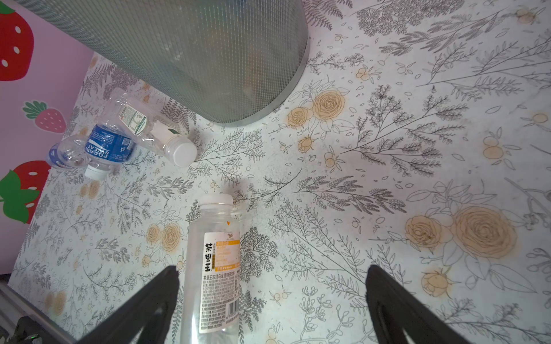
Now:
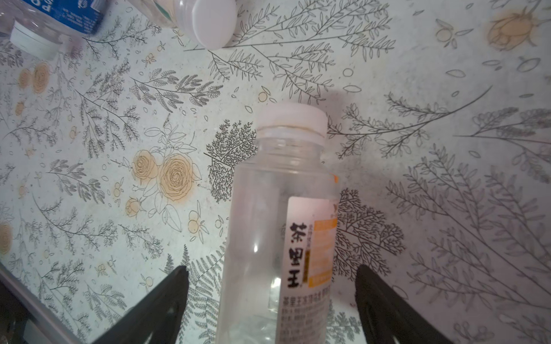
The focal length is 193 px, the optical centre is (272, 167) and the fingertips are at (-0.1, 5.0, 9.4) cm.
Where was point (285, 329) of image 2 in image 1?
[205, 290]
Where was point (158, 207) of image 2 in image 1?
[161, 257]
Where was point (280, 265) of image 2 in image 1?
[202, 262]
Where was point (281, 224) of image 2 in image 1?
[202, 245]
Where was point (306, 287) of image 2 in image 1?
[213, 271]
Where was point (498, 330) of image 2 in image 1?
[318, 286]
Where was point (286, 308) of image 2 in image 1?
[204, 280]
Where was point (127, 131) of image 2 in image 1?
[144, 214]
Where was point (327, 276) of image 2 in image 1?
[227, 267]
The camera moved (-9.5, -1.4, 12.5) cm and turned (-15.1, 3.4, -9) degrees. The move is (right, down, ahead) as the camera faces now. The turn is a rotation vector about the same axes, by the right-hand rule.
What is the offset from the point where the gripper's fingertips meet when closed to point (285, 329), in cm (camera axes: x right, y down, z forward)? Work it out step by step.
Match in image 1: (205, 290)
Lens distortion: small
With the camera's turn undone = (205, 290) rotated by (15.1, -3.4, 9) degrees = (187, 218)
Parallax in y = 218 - 329 = -111 px
Pixels from centre = 218 - 167 = 51 px
Depth = (focal length * move down - pixels from centre * move ahead) / parallax = (193 * (-1.4) - 51 * 12.5) / (-111) = (-270.2 - 637.5) / (-111) = -907.7 / (-111) = 8.2 cm
Right of the camera ≈ 0.6 cm
Down from the camera ≈ 6.4 cm
Offset = (right, down, depth) - fingertips = (0.6, 6.4, 8.2) - (-0.1, 5.0, 9.4) = (0.7, 1.4, -1.2) cm
Would the fingertips close on that exact spot? yes
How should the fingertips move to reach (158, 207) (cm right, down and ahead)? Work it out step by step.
Match in image 1: (161, 257)
Lens distortion: small, but non-square pixels can throw off triangulation
Estimated depth ≈ 17.4 cm
Right of the camera ≈ -10.2 cm
Down from the camera ≈ 3.4 cm
Offset = (right, down, depth) - fingertips = (-10.2, 3.4, 17.4) - (-0.1, 5.0, 9.4) = (-10.1, -1.6, 8.0) cm
Would the fingertips close on that exact spot? no
